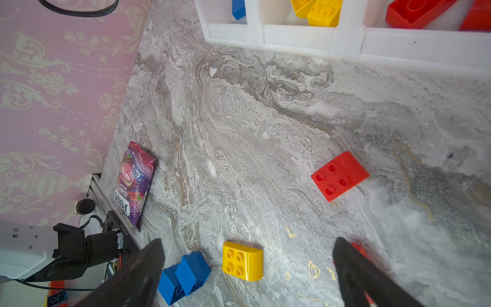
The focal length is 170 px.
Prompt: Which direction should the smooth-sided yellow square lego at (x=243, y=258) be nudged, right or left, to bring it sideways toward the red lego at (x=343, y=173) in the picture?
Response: right

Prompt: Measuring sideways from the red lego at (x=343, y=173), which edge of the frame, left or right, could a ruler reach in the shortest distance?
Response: right

